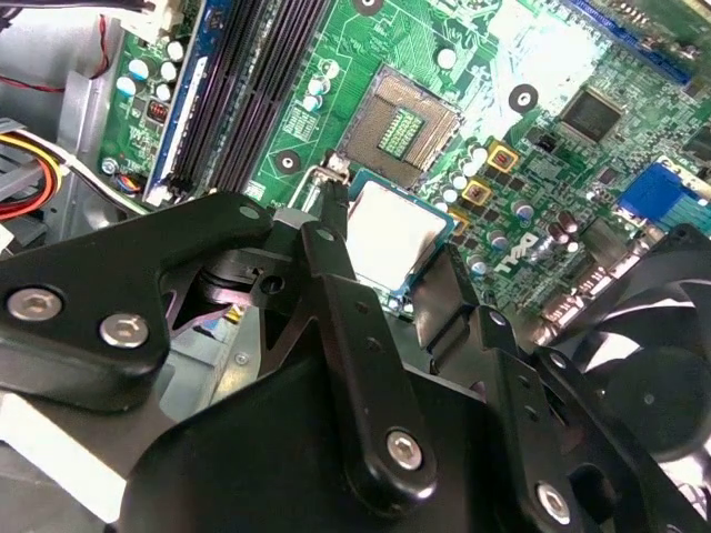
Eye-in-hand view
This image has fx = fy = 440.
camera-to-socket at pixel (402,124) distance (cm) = 19
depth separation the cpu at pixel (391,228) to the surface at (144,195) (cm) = 3
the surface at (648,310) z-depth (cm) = 17
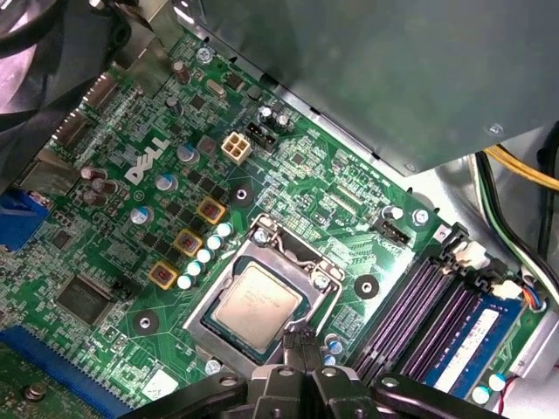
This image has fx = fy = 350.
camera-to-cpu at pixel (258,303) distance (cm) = 16
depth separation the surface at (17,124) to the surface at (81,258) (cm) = 5
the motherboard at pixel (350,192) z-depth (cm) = 17
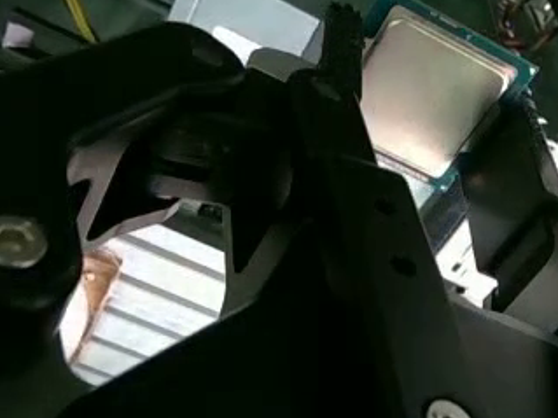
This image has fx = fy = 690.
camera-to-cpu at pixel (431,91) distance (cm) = 14
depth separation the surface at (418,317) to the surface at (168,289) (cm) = 48
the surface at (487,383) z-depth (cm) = 8
